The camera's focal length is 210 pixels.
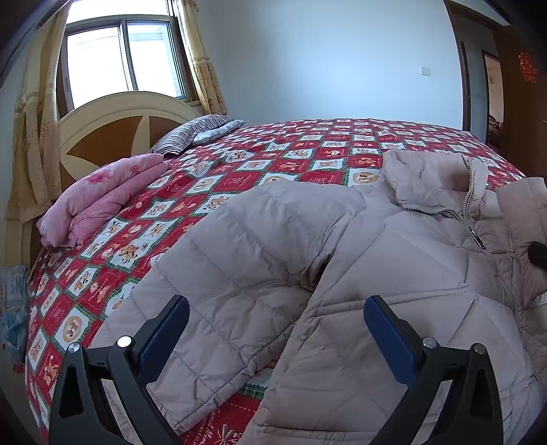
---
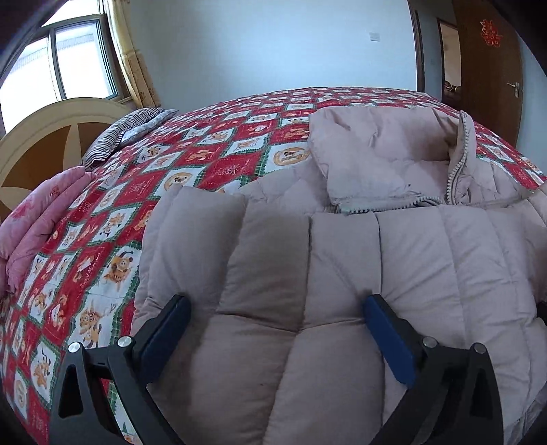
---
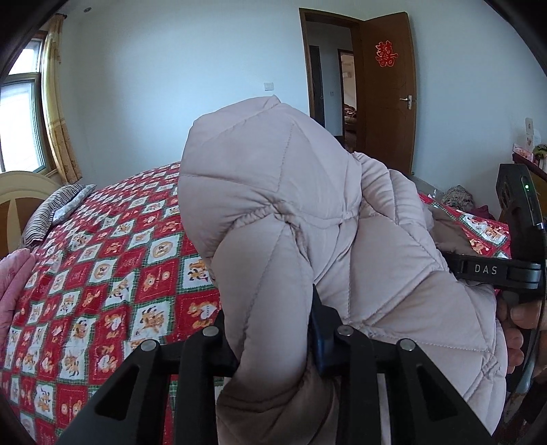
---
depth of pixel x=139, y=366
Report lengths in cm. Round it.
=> 5
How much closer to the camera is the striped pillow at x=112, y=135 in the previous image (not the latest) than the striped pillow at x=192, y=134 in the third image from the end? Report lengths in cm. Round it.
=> 32
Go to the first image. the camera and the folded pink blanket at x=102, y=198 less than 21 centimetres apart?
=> No
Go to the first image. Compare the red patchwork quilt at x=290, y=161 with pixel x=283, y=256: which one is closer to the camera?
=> pixel x=283, y=256
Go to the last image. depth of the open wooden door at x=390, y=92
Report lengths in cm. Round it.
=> 164
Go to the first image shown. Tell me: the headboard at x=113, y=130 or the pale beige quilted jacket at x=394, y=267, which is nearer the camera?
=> pale beige quilted jacket
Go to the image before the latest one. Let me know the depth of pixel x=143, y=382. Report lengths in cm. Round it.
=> 5
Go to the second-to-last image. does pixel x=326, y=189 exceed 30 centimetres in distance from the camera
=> No
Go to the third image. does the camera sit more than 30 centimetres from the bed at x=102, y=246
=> Yes
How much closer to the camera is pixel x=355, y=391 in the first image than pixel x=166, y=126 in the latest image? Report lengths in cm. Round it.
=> 160
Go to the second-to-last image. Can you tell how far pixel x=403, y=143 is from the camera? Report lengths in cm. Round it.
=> 20
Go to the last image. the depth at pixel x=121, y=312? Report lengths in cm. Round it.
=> 28
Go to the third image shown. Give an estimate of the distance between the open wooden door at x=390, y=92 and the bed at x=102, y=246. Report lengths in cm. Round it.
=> 264
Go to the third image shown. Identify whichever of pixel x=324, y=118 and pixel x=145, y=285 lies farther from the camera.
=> pixel x=324, y=118
